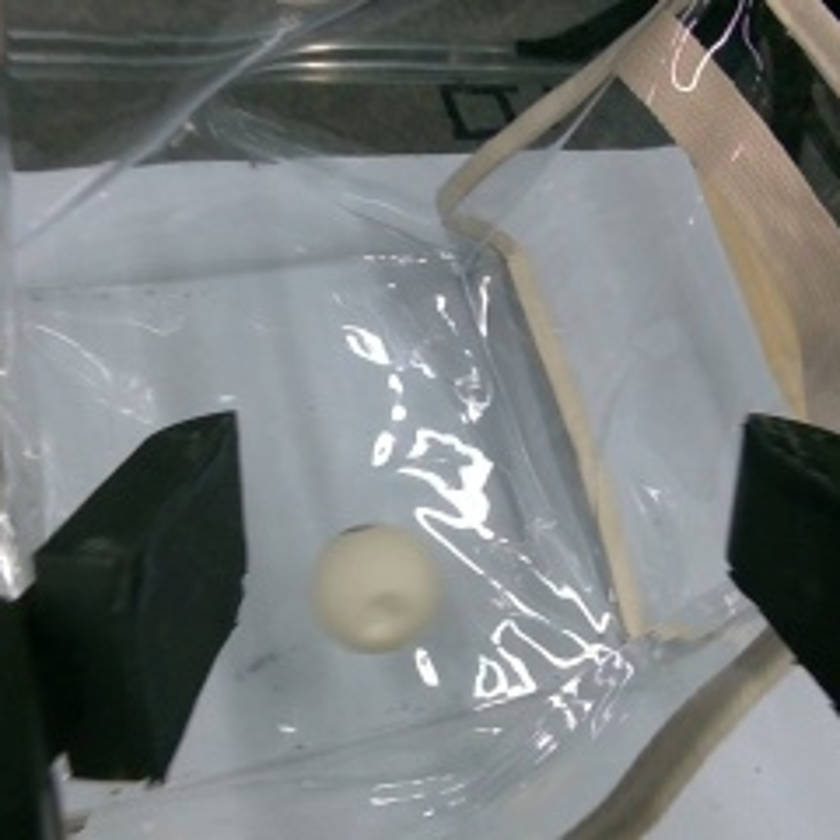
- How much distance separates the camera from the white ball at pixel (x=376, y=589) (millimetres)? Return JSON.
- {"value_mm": 306}
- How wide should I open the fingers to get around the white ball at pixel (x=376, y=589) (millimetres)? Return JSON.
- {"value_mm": 51}
